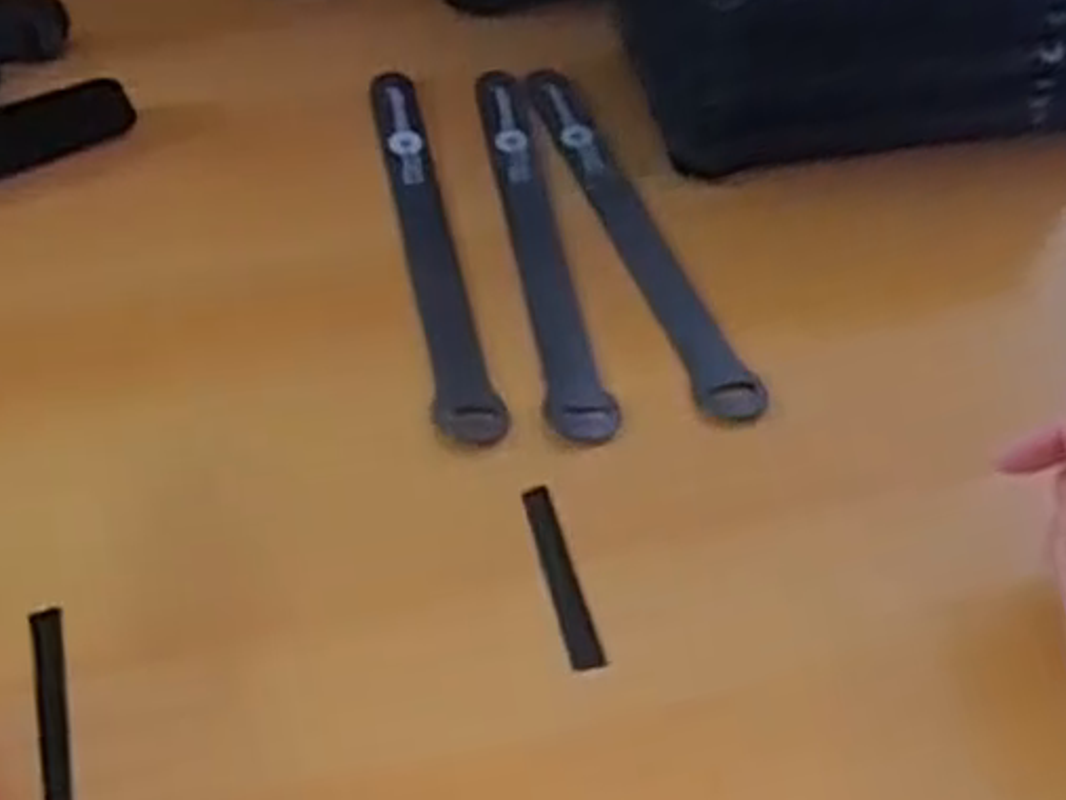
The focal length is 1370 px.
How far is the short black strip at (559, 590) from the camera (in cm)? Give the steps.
Endpoints: (530, 488), (593, 670)
Actual size ≈ 6.3 cm
Apparent size = √((593 - 530)² + (670 - 488)²) = 193 px
Distance from the camera = focal length × actual size / apparent size = 1370 × 6.3 / 193 = 44.7 cm
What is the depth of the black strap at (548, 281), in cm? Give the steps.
Endpoints: (482, 75), (591, 445)
Actual size ≈ 15.1 cm
Apparent size = √((591 - 482)² + (445 - 75)²) = 386 px
Distance from the camera = focal length × actual size / apparent size = 1370 × 15.1 / 386 = 53.6 cm
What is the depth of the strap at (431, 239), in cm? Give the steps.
Endpoints: (374, 77), (484, 447)
Actual size ≈ 15.2 cm
Apparent size = √((484 - 374)² + (447 - 77)²) = 386 px
Distance from the camera = focal length × actual size / apparent size = 1370 × 15.2 / 386 = 53.9 cm
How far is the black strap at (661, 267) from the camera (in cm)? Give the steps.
Endpoints: (527, 75), (747, 423)
Actual size ≈ 16.4 cm
Apparent size = √((747 - 527)² + (423 - 75)²) = 412 px
Distance from the camera = focal length × actual size / apparent size = 1370 × 16.4 / 412 = 54.5 cm
